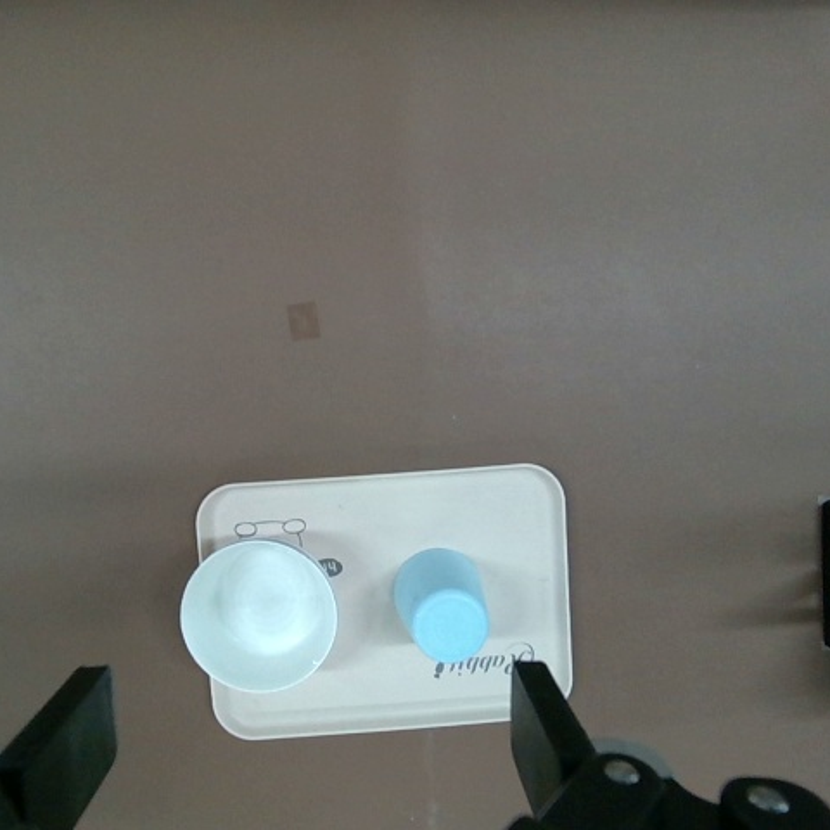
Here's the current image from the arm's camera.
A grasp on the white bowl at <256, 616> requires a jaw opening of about 0.119 m.
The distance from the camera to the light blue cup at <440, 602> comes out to 0.481 m.
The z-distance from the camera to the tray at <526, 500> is 0.564 m.
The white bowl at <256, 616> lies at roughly 0.552 m from the camera.
